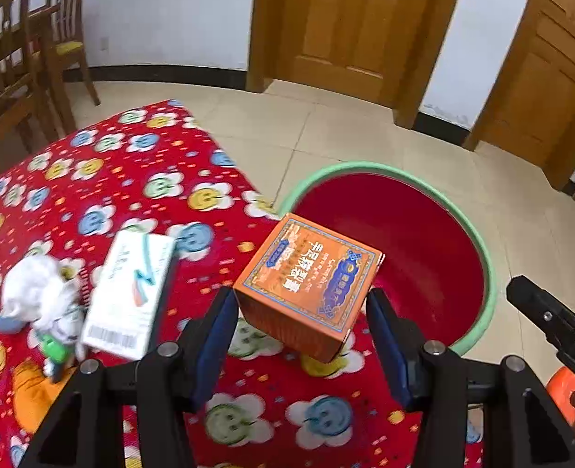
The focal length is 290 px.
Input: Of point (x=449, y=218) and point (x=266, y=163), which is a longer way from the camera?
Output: point (x=266, y=163)
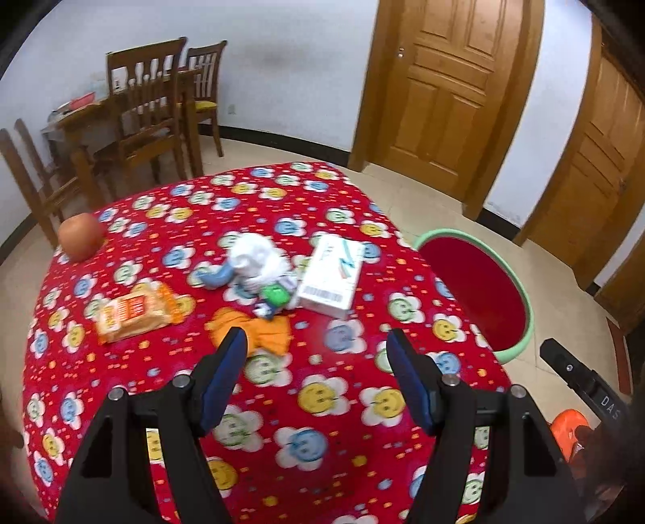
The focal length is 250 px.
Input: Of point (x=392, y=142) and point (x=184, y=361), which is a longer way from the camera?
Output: point (x=392, y=142)
